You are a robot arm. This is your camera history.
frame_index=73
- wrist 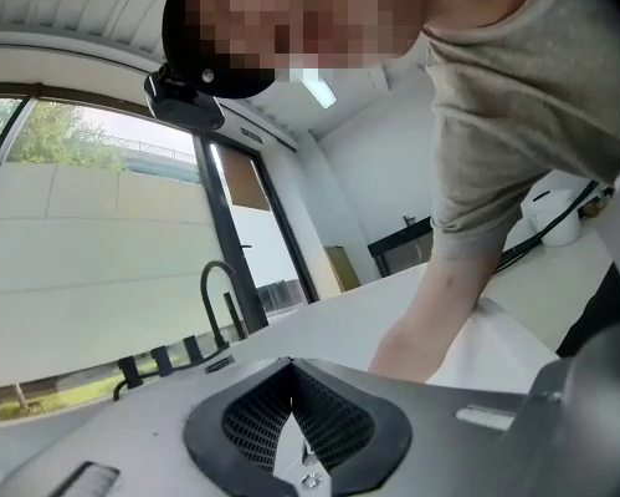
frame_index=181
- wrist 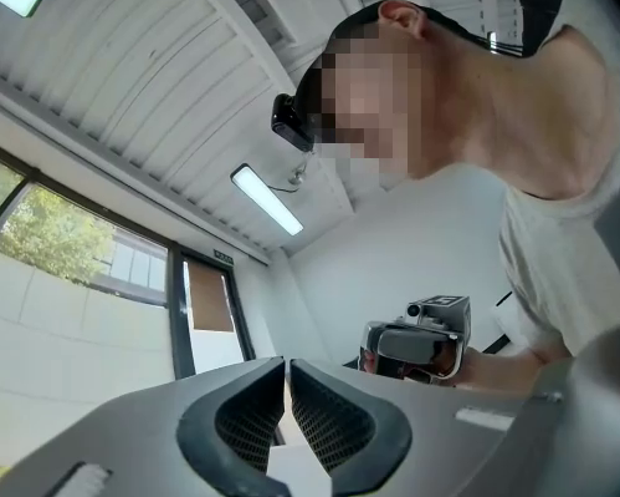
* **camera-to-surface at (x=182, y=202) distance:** 1620 millimetres
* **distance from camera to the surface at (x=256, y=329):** 1941 millimetres
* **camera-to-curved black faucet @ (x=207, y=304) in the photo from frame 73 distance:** 559 millimetres
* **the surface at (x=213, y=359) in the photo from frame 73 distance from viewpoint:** 478 millimetres
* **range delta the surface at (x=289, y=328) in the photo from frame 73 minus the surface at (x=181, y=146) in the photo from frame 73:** -618 millimetres
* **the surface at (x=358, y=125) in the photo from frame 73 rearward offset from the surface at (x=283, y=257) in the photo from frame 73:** 573 millimetres
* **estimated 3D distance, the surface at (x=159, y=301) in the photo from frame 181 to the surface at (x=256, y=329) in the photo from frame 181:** 1080 millimetres
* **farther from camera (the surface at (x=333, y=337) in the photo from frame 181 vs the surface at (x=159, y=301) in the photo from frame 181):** The surface at (x=333, y=337) in the photo from frame 181
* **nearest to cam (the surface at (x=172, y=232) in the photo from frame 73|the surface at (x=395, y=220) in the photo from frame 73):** The surface at (x=172, y=232) in the photo from frame 73
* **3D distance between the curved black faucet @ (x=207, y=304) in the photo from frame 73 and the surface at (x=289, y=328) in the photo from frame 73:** 329 millimetres
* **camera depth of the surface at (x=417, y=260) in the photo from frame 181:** 2291 millimetres
